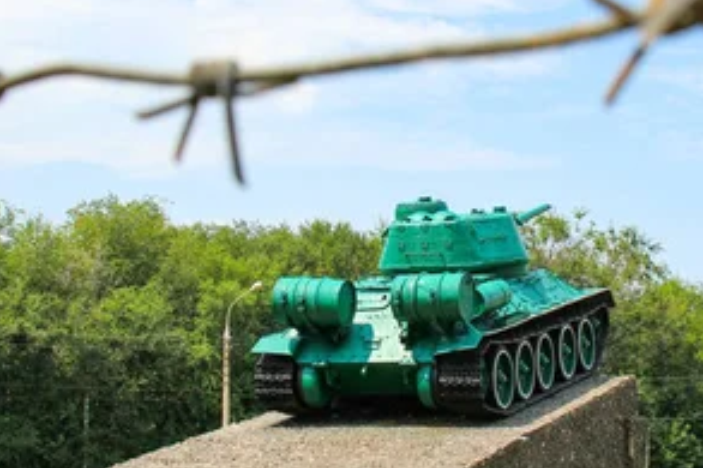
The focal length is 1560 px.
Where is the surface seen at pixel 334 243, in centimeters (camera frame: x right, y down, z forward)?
(-77, 45, 7218)

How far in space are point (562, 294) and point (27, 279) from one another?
3813 cm

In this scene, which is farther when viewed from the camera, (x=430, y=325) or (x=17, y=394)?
(x=17, y=394)

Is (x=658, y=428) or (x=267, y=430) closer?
(x=267, y=430)

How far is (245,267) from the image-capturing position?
6829cm

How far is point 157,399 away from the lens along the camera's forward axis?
5607 centimetres

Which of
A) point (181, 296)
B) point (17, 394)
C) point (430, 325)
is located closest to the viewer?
point (430, 325)

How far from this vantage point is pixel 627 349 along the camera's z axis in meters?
66.1

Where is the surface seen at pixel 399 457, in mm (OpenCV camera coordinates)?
(579, 2690, 18784)

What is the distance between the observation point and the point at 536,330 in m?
22.8

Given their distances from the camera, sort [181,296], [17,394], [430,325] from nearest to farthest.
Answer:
[430,325]
[17,394]
[181,296]

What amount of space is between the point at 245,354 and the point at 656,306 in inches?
794

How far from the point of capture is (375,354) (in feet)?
69.9

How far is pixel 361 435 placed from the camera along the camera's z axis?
20309 mm

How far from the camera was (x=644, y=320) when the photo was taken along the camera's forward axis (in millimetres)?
66440

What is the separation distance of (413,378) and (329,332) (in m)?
1.35

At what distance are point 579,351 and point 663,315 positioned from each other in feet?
141

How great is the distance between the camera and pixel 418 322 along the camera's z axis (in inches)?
816

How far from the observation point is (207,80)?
295cm

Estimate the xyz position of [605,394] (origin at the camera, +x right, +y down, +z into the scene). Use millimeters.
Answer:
(3613, 2286, 22020)

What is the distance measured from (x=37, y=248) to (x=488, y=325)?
143ft

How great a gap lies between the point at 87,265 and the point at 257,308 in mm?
6855

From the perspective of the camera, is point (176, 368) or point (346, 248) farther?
point (346, 248)
